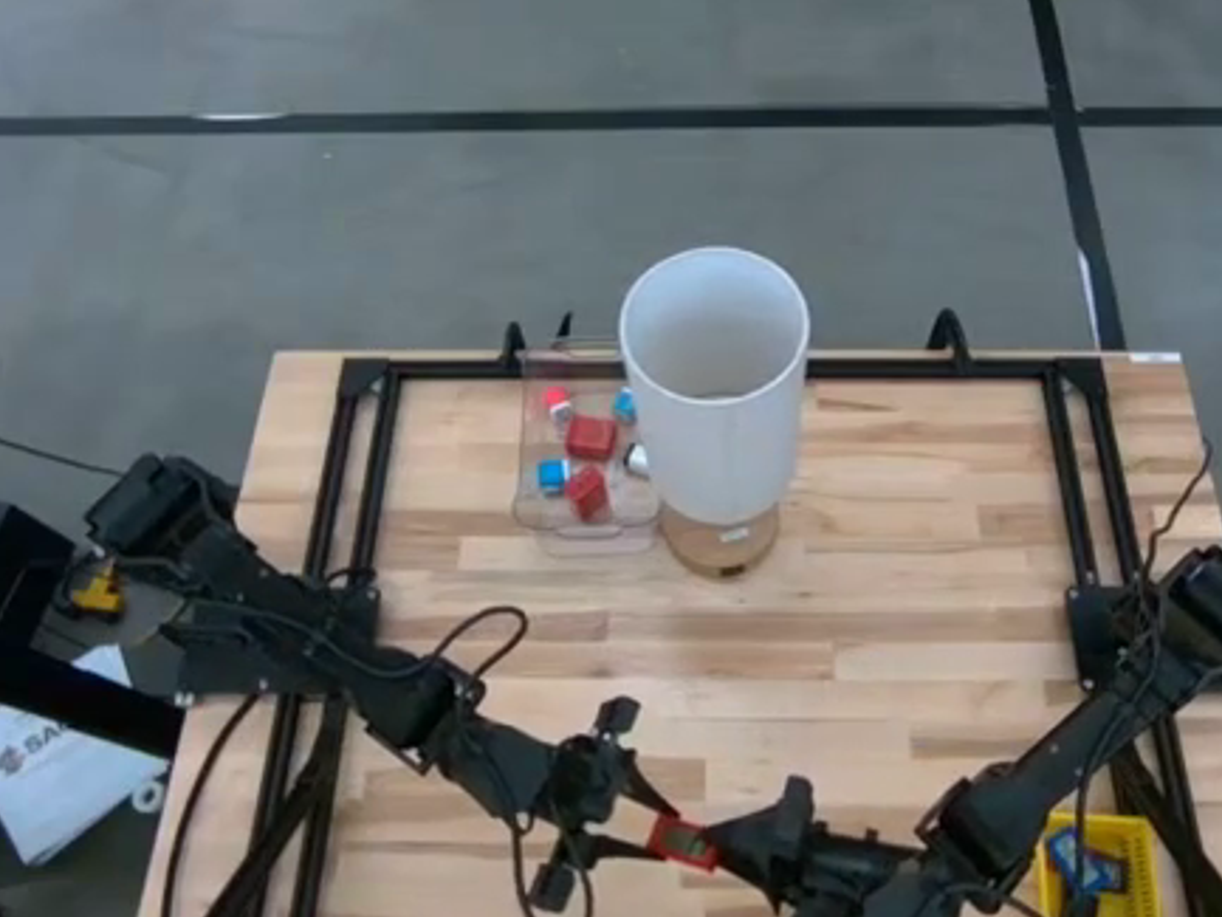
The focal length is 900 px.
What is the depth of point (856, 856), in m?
0.710
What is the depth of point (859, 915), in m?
0.706
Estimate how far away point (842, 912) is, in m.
0.689
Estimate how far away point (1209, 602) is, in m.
0.652
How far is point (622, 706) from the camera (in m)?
0.771
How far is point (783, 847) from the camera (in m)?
0.662
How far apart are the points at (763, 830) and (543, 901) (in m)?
0.182
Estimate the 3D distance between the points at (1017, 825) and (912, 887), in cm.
10.7
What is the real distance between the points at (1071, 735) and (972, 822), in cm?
10.3
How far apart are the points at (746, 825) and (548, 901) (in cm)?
16.7
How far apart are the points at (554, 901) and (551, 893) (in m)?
0.007
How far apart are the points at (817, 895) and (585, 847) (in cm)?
18.7
